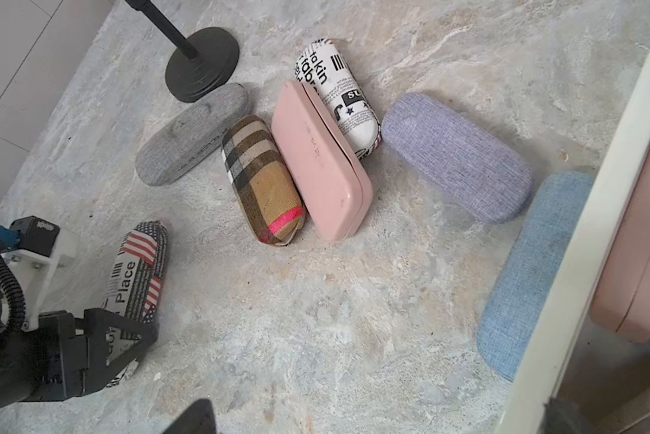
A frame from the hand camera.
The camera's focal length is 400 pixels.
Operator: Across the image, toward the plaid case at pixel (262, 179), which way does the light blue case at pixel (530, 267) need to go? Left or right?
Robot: left
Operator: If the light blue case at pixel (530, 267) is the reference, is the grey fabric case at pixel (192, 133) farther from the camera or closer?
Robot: farther
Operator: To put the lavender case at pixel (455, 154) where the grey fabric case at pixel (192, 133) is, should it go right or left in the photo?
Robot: left
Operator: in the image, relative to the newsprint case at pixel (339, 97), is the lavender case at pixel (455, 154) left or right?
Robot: right
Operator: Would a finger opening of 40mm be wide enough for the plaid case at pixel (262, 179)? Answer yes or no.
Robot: no
